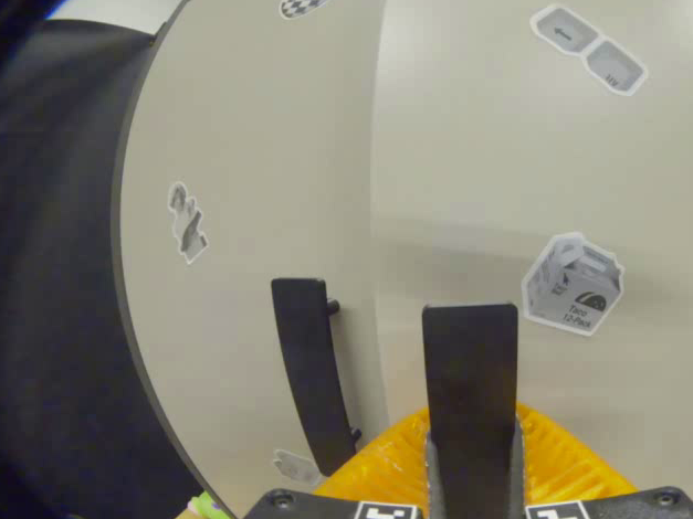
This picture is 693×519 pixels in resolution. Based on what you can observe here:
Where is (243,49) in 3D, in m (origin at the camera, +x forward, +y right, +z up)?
(0.224, -0.097, 0.178)

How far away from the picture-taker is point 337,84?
195 millimetres

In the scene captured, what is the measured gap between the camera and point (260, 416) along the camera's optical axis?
0.808 ft

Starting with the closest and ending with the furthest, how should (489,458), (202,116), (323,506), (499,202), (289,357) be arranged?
(323,506), (489,458), (499,202), (289,357), (202,116)

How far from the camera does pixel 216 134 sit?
9.09 inches

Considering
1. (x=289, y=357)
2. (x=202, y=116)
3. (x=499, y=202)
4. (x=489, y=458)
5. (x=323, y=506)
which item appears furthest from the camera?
(x=202, y=116)

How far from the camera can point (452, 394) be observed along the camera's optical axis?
0.348ft

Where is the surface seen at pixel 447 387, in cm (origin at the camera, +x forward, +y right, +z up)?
(10.6, 3.1, -4.8)

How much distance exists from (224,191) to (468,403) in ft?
0.670

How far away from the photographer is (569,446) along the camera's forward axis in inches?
3.20

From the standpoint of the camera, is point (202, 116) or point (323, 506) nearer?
point (323, 506)

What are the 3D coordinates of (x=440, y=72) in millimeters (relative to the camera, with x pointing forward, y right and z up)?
(140, 35, 98)

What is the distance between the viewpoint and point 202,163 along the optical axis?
236 millimetres

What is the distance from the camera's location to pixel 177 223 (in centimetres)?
25.0

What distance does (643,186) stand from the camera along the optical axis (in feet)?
0.381

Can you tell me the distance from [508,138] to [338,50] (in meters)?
0.136

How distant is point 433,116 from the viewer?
0.144m

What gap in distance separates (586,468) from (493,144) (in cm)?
14.6

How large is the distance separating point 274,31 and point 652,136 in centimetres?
26.0

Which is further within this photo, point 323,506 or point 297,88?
point 297,88

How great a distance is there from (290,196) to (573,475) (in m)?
0.203

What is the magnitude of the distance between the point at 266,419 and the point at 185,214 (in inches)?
6.99

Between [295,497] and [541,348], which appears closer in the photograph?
[295,497]
